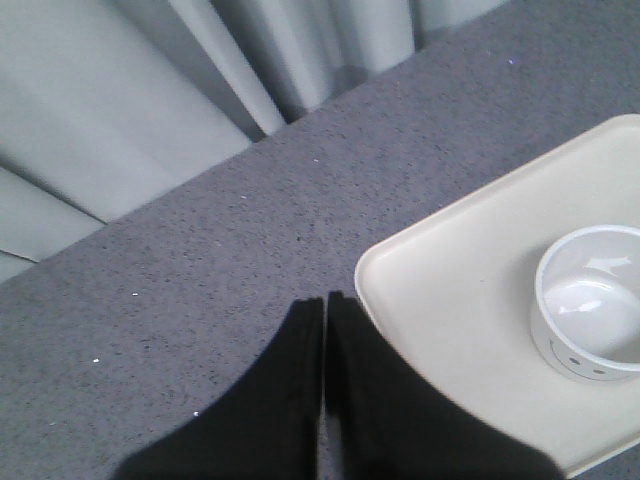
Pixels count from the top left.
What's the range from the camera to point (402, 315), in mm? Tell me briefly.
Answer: It's 421 millimeters away.
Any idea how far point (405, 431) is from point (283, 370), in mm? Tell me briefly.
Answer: Just about 26 millimeters.
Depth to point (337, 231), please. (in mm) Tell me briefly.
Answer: Looks like 476 millimeters.
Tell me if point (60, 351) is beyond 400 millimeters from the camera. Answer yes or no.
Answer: yes
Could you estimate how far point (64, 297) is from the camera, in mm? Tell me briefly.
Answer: It's about 529 millimeters away.
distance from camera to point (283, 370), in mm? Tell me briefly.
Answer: Around 83 millimeters.
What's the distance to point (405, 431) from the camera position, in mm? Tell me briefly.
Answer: Estimated at 64 millimeters.
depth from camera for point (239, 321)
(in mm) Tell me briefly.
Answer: Close to 463 millimeters.
